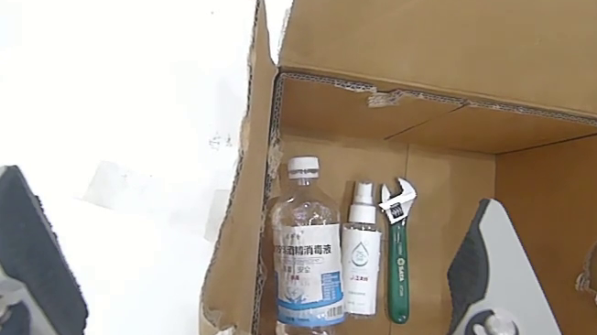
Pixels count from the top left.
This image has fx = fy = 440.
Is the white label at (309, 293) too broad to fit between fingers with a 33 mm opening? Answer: Yes.
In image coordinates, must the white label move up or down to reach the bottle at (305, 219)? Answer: up
